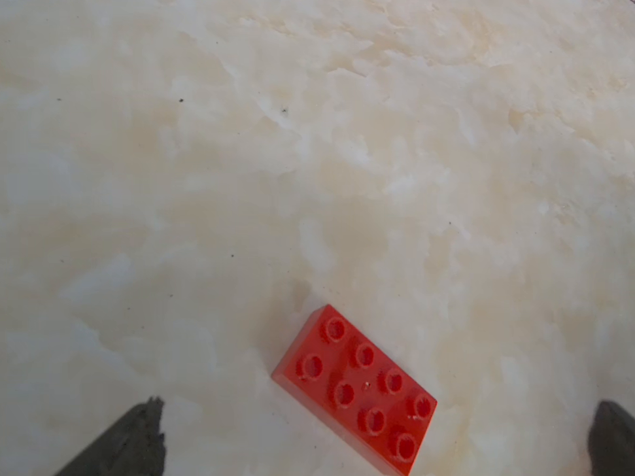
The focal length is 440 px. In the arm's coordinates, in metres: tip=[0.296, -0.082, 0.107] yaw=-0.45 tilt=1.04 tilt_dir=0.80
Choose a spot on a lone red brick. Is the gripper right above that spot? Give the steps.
Lone red brick: pixel (357, 390)
Where the gripper would land: (260, 431)
Gap right in the image ≈ 0.031 m
Gap up in the image ≈ 0.014 m
Image right, in the arm's axes = (cos(yaw), sin(yaw)) = (cos(-0.45), sin(-0.45)) = (0.900, -0.435)
Image up, in the arm's axes = (-sin(yaw), cos(yaw)) = (0.435, 0.900)
Move = gap right × image right + gap up × image up = 0.031 × (0.900, -0.435) + 0.014 × (0.435, 0.900) = (0.034, -0.001) m
Target = tip + move = (0.296, -0.082) + (0.034, -0.001) = (0.330, -0.083) m
Length of the move = √(0.034² + (-0.001)²) = 0.034 m
Lined up (within 0.02 m)? 0.034 ≥ 0.02, so no
